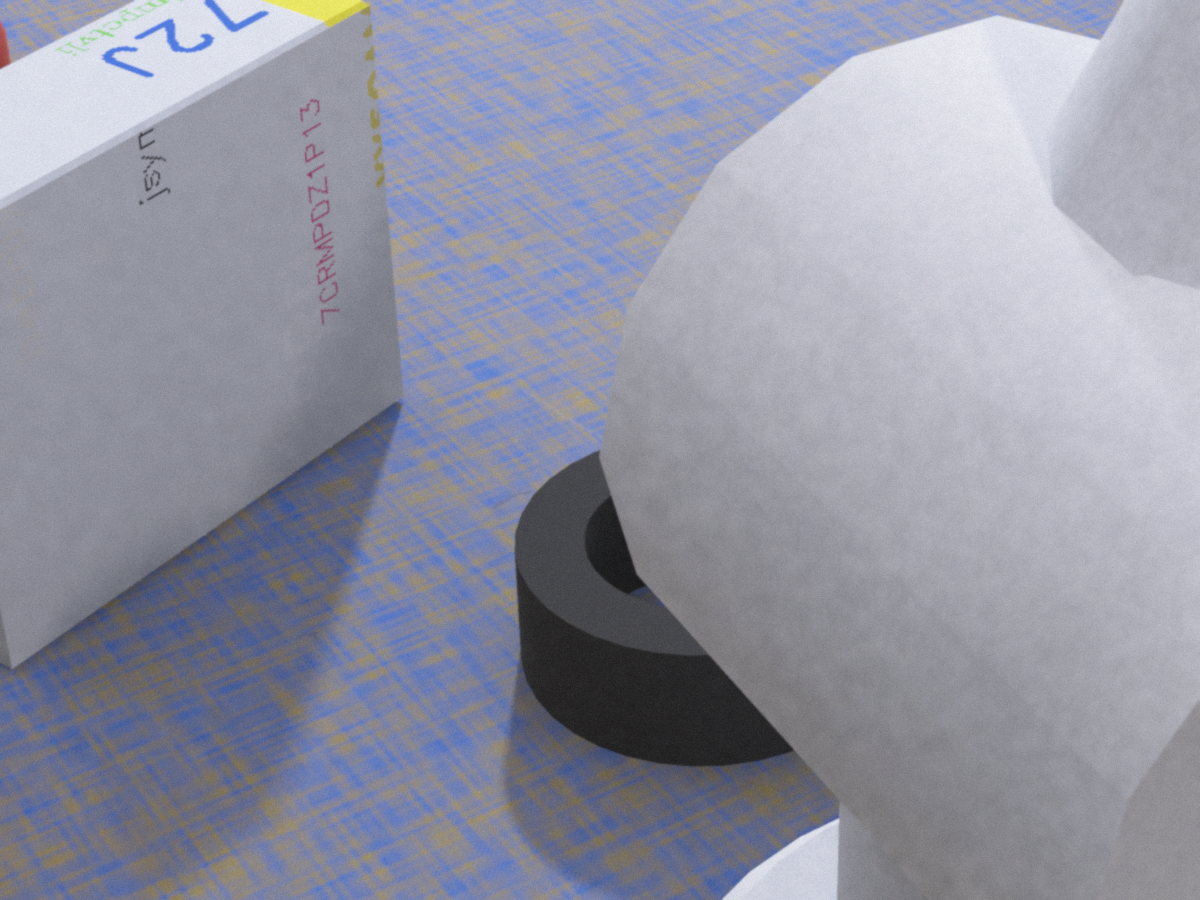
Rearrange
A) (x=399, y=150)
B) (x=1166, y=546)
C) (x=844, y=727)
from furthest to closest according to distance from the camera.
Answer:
(x=399, y=150) > (x=844, y=727) > (x=1166, y=546)

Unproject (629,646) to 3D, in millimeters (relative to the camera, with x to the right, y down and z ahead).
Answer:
(4, 25, 359)

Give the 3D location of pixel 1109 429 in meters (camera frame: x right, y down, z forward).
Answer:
(0.038, -0.002, 0.208)

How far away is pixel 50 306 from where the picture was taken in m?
0.370

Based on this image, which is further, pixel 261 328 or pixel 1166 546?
pixel 261 328

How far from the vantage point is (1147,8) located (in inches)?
8.91

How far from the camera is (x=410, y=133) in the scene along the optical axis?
51.5 cm

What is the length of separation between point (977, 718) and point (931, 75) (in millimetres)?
64

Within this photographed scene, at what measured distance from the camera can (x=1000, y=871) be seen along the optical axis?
209 mm

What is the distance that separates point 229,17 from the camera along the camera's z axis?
0.399 m

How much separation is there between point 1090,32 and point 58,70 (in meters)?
0.232

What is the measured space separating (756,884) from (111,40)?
0.166 m

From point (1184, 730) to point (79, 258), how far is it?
0.701 feet

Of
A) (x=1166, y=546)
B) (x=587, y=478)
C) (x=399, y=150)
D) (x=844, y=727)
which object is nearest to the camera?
(x=1166, y=546)

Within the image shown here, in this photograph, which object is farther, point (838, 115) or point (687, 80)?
point (687, 80)

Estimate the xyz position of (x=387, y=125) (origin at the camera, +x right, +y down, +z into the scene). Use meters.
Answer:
(-0.040, -0.061, 0.518)

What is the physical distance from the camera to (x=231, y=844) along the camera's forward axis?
358 millimetres

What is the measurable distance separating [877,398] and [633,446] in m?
0.034

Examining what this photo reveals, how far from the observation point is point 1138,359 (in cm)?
21.1

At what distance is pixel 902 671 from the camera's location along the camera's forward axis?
0.716ft

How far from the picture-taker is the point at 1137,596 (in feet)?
0.655

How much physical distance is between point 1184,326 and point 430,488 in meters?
0.223

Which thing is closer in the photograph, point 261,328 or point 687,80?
point 261,328
